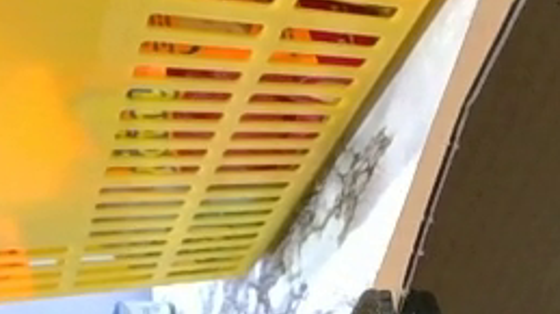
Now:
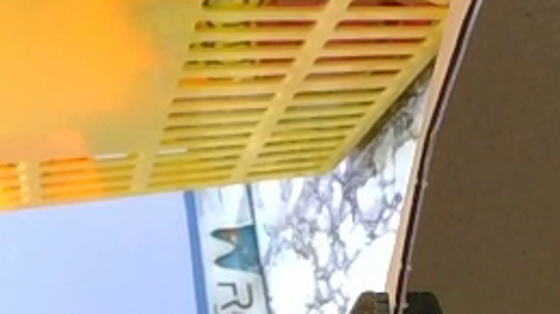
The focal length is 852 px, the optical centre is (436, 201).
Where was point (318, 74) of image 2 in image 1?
[228, 167]
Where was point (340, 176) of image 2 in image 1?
[255, 282]
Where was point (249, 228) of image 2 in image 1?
out of view
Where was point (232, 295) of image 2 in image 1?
out of view
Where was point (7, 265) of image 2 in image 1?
out of view
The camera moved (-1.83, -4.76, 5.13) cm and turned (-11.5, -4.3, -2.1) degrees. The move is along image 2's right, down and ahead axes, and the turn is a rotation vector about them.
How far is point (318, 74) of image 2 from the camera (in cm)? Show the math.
In image 1: (228, 167)
Lens distortion: small
Corrected for the turn = (228, 167) rotated by (11.5, 4.3, 2.1) degrees = (294, -13)
Parallax in y = -13 - 74 = -87 px
Pixels from centre = -13 - 201 = -214 px
Depth = (focal length * move down - pixels from centre * move ahead) / parallax = (852 * (-4.76) - (-214) * 5.13) / (-87) = (-4055.52 - (-1097.82)) / (-87) = -2957.7 / (-87) = 34.0 cm
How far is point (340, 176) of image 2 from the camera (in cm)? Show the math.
In image 1: (255, 282)
Lens distortion: small
Corrected for the turn = (255, 282) rotated by (11.5, 4.3, 2.1) degrees = (321, 105)
Parallax in y = 105 - 176 = -71 px
Pixels from centre = 105 - 201 = -96 px
Depth = (focal length * move down - pixels from centre * move ahead) / parallax = (852 * (-4.76) - (-96) * 5.13) / (-71) = (-4055.52 - (-492.48)) / (-71) = -3563.04 / (-71) = 50.2 cm
